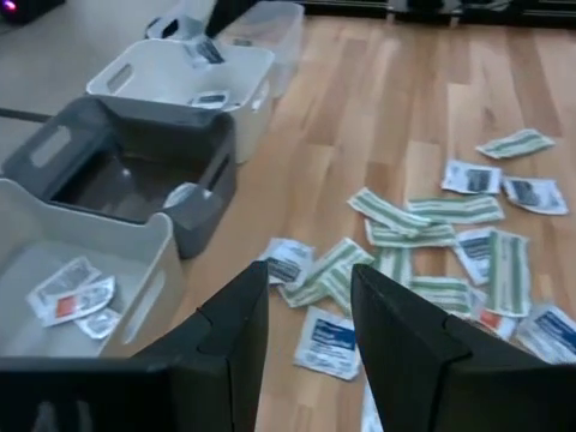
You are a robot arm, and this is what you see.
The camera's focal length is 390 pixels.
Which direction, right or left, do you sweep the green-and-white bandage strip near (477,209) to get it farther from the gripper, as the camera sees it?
right

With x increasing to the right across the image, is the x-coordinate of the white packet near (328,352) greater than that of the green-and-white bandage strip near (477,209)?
no

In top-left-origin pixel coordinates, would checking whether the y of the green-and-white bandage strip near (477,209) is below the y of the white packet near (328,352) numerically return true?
yes

